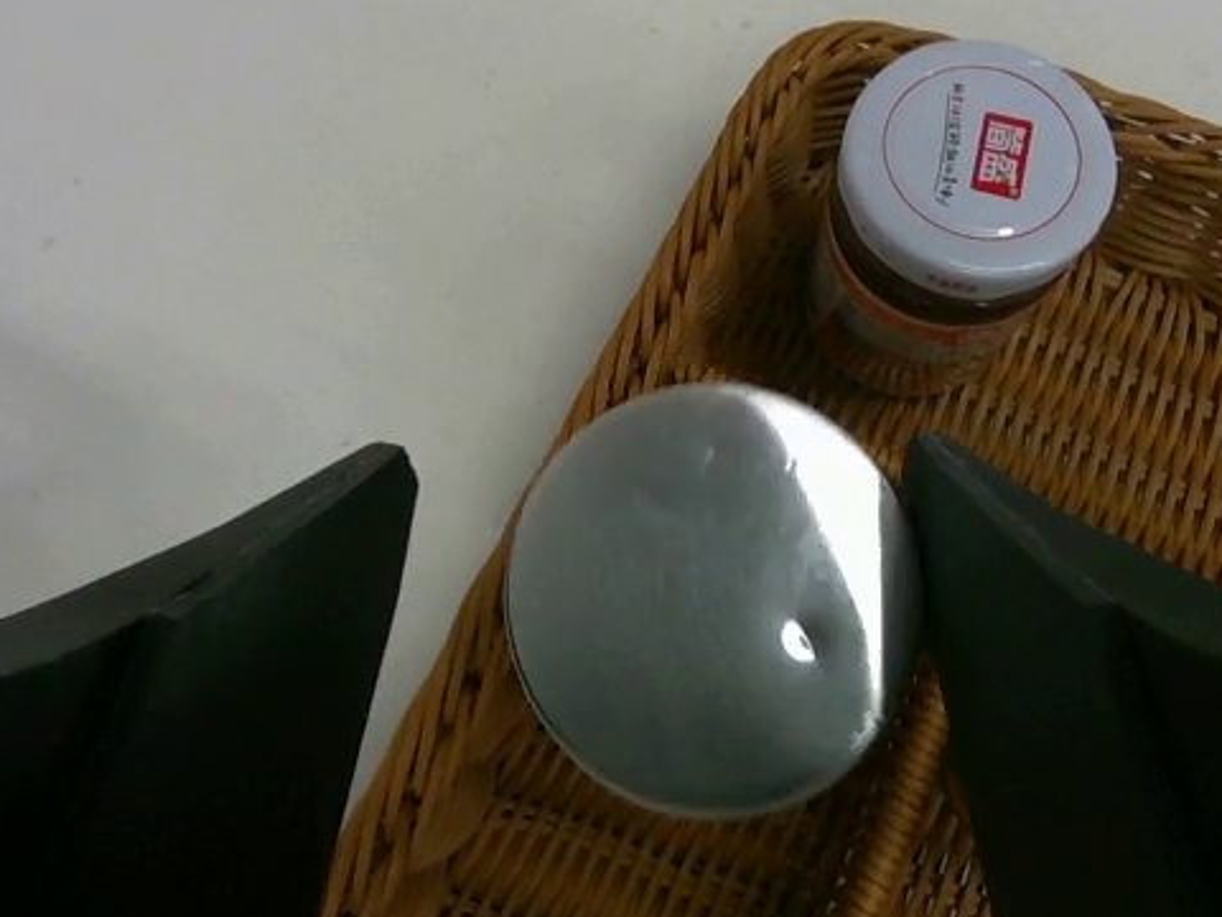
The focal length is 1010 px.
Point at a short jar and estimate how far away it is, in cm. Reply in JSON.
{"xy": [976, 159], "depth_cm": 22.3}
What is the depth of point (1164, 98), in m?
0.352
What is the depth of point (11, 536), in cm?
29.5
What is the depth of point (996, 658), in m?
0.106
